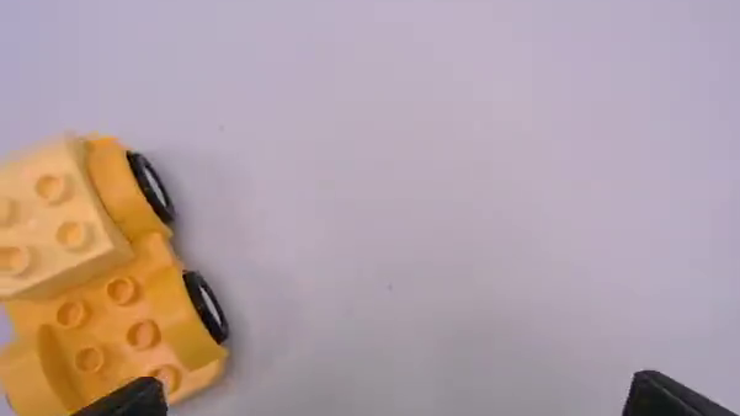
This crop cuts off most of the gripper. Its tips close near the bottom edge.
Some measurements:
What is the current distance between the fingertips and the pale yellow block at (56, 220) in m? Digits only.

0.118

